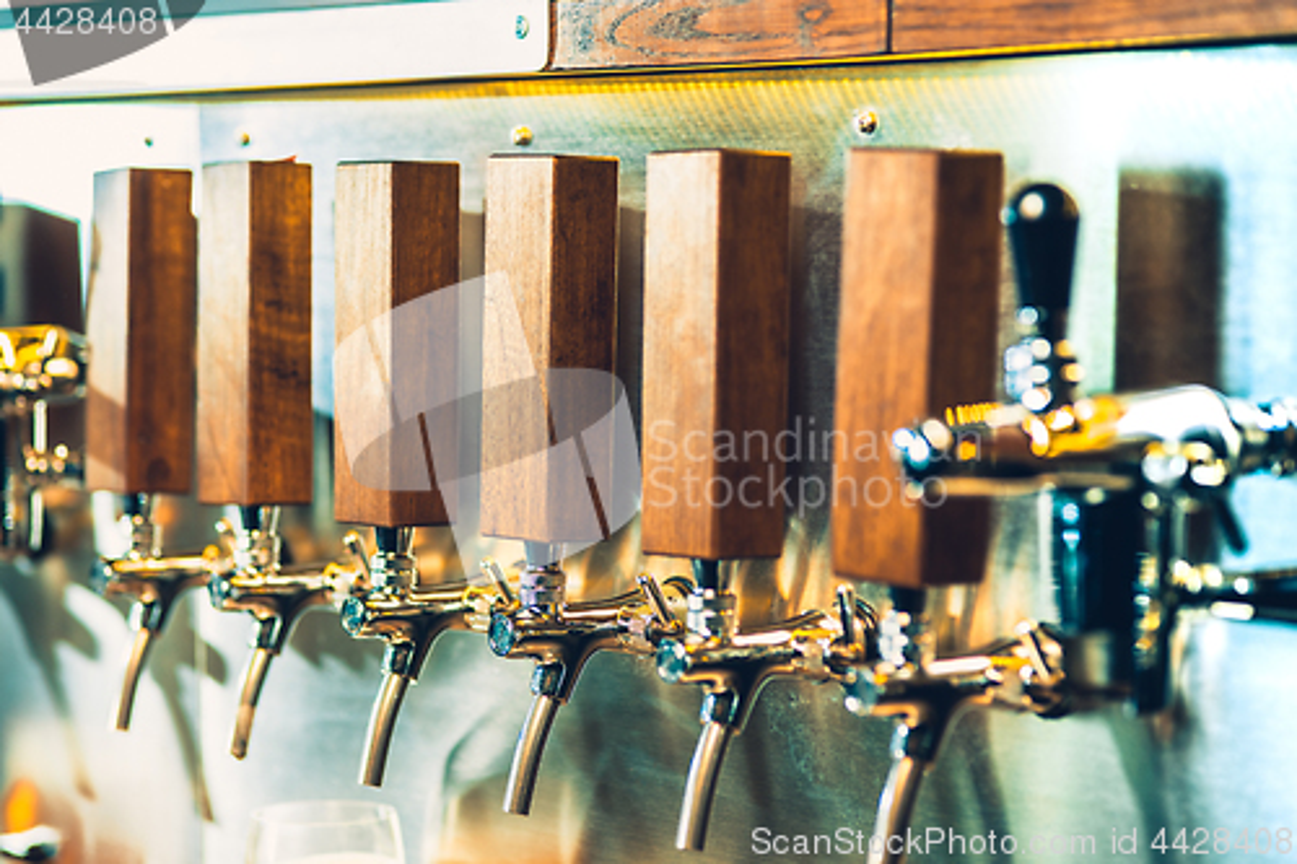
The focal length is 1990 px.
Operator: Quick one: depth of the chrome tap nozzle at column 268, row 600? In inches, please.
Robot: That's 46.6 inches.
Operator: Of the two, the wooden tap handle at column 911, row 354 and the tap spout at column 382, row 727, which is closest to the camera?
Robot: Looks like the wooden tap handle.
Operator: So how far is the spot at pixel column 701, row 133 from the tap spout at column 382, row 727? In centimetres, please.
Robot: Approximately 37.6 centimetres.
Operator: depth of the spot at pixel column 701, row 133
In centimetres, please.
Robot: Roughly 109.8 centimetres.
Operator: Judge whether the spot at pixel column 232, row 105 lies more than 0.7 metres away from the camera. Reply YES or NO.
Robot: YES
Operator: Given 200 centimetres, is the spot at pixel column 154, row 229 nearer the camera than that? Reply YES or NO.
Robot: YES
